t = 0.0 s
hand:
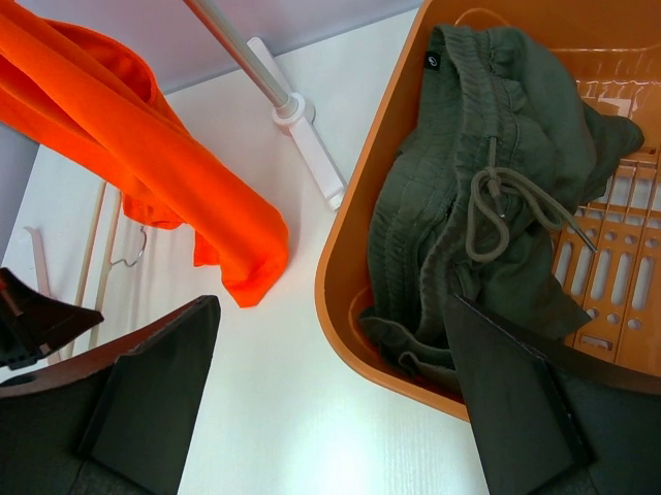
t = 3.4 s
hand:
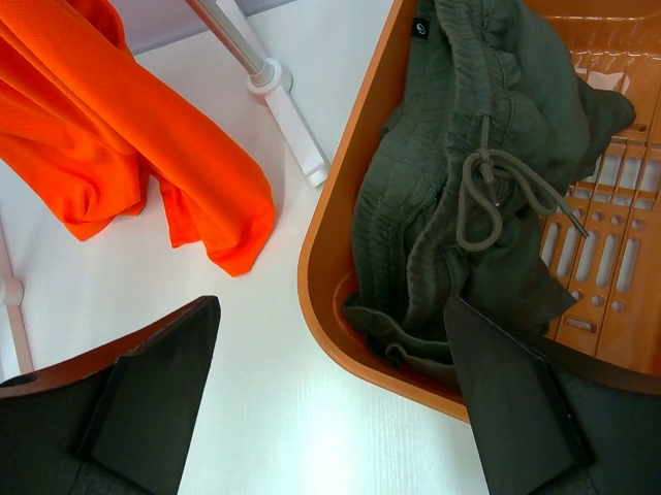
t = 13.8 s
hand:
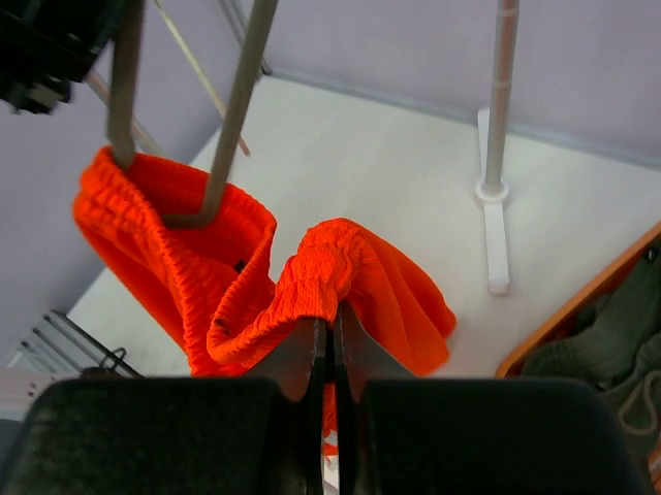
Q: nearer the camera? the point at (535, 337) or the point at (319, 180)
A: the point at (535, 337)
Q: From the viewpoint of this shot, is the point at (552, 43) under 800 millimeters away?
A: yes
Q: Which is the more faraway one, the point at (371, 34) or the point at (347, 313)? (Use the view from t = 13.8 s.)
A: the point at (371, 34)
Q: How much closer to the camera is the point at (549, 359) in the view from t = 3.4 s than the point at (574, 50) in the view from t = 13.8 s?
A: 504 millimeters
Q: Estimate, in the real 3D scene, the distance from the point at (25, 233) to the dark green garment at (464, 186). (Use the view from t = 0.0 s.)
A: approx. 806 millimeters
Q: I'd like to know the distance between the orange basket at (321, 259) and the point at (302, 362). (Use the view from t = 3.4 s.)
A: approx. 185 millimeters
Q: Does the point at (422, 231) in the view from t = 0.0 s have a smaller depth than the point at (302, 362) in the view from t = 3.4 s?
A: yes
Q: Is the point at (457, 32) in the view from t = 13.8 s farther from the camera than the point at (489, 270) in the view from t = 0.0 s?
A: yes
